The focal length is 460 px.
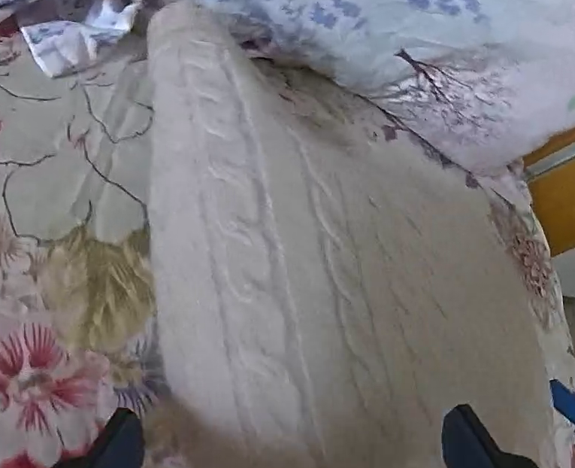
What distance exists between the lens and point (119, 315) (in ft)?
0.461

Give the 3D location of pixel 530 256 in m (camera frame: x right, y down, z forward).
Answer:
(0.277, 0.018, 0.477)

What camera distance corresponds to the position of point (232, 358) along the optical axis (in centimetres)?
11.4

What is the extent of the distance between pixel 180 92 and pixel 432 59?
0.598 feet

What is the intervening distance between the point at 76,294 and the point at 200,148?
59 millimetres

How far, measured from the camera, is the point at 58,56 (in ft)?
0.518

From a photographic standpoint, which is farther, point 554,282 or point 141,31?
point 554,282

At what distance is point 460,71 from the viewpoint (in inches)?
10.81

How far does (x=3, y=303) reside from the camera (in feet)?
0.369

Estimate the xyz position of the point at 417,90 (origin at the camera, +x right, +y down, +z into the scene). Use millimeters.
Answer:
(86, -99, 294)

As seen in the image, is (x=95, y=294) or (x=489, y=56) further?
(x=489, y=56)

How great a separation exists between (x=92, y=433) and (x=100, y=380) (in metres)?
0.017

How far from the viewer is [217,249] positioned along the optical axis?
0.123 meters

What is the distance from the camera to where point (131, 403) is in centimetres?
13.0

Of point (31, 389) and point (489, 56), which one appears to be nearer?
point (31, 389)

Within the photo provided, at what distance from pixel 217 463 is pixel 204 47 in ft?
0.448

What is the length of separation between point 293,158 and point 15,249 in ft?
0.302

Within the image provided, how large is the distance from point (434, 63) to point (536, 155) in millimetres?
550

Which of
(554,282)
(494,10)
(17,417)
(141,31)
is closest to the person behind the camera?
(17,417)

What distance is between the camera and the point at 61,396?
4.55 inches

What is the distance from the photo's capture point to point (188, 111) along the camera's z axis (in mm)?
142

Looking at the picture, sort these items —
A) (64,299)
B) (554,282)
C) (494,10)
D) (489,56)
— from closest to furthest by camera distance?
(64,299) < (494,10) < (489,56) < (554,282)

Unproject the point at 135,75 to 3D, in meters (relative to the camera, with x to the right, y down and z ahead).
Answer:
(-0.065, -0.070, 0.185)
